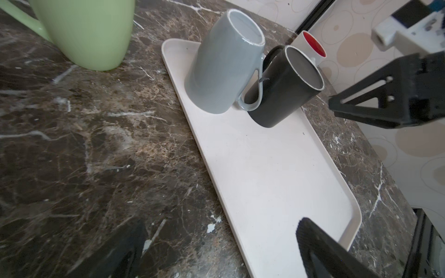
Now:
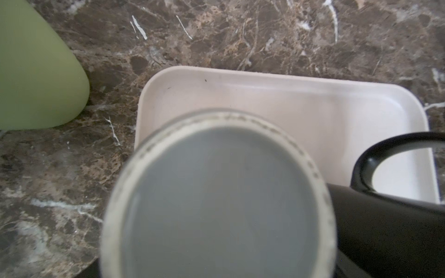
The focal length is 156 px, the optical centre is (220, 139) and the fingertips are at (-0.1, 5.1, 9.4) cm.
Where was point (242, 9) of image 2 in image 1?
[187, 21]
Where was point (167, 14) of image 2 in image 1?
[150, 18]
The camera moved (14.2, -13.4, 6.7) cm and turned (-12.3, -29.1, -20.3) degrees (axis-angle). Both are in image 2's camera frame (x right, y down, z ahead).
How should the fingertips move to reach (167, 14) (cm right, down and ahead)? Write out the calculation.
Same point in image 1: (150, 18)
Lens distortion: small
Corrected for the turn = (150, 18) rotated by (12.3, 29.1, 20.3) degrees = (288, -49)
Shift in x = 288 - 167 = 121 px
Pixels from centre = 288 - 220 = 68 px
Depth = (focal length · move right - pixels from centre · move ahead) / shift = (156 · 14.2 - 68 · 6.7) / 121 = (2215.2 - 455.6) / 121 = 1759.6 / 121 = 14.5 cm
Right of the camera ≈ -4.9 cm
Down from the camera ≈ -10.9 cm
From the fingertips = (right, down, depth) - fingertips = (-4.9, -10.9, 14.5) - (-0.1, 5.1, 9.4) = (-4.8, -16.0, 5.1) cm
Between the fingers? no
